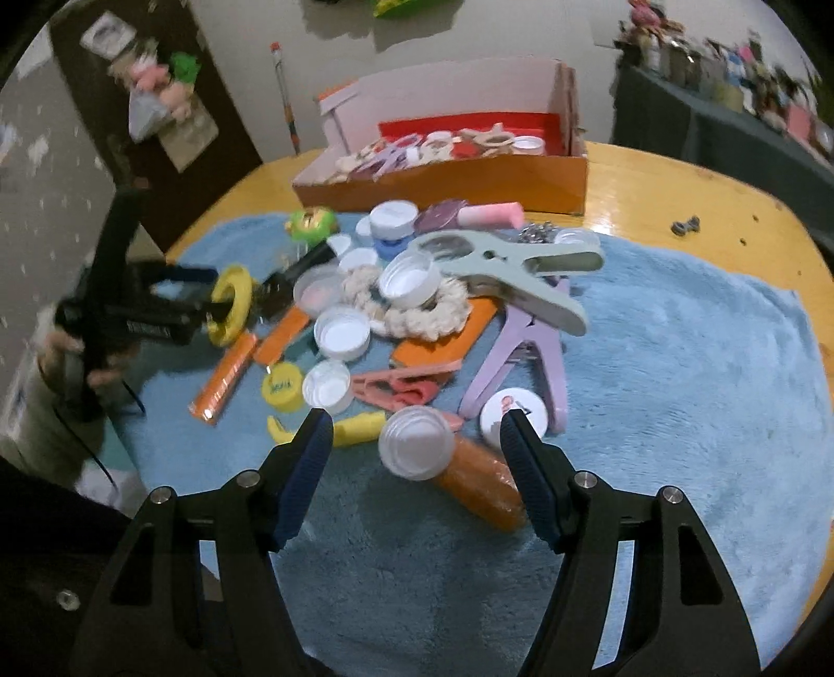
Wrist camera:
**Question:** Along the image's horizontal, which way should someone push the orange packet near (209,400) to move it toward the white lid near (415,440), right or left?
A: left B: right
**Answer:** B

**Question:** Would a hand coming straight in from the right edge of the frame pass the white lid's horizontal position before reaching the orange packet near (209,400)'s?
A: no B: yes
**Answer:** B

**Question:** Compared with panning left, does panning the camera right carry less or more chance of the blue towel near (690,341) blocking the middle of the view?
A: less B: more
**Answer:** B

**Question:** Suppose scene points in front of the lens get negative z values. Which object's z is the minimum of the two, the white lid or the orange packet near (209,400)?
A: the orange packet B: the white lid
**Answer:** A

